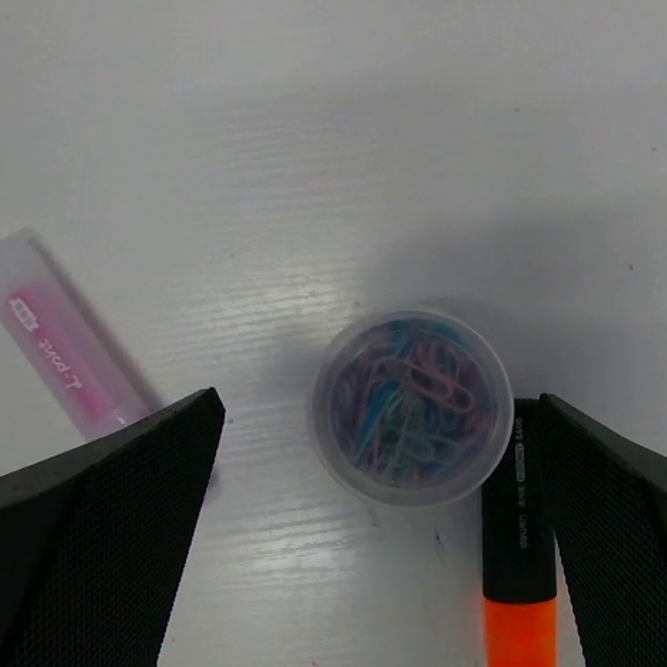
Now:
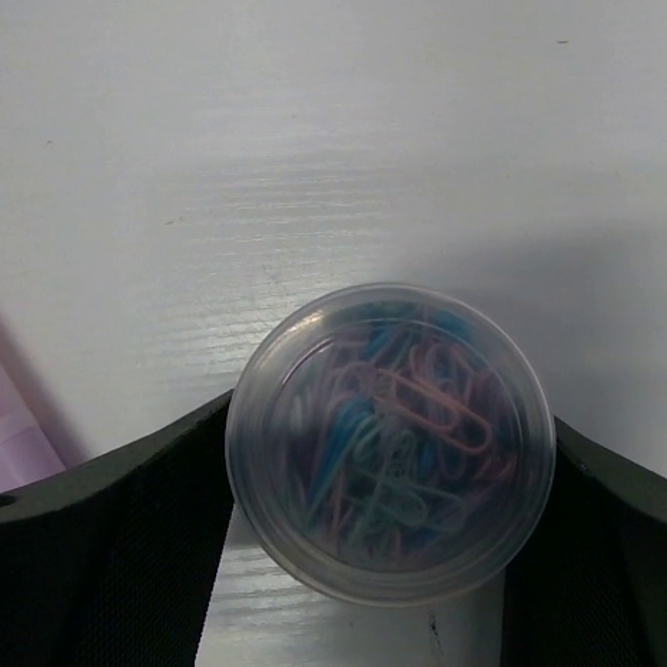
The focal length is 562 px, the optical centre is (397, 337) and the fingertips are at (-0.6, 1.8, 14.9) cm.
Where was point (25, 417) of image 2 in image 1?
[137, 402]
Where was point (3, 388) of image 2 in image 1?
[121, 383]
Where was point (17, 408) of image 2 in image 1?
[130, 394]
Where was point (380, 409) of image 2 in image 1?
[401, 387]
